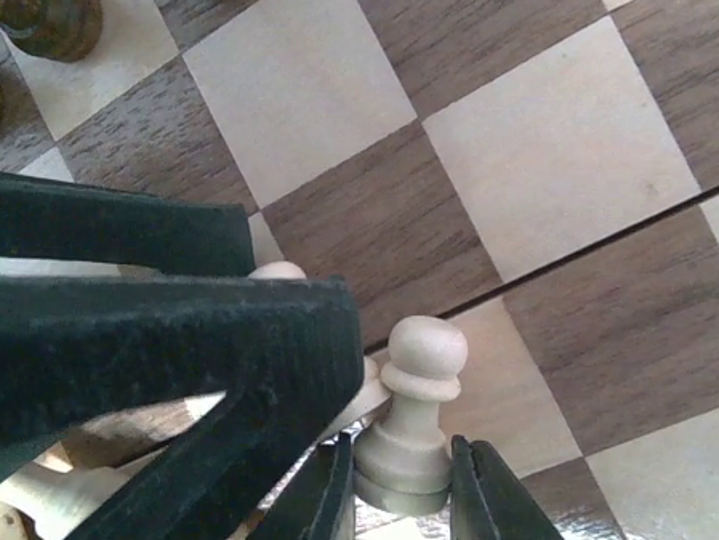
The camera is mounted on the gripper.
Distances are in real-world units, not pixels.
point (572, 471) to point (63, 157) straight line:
104 mm
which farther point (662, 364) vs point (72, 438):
point (72, 438)
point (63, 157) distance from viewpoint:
116 mm
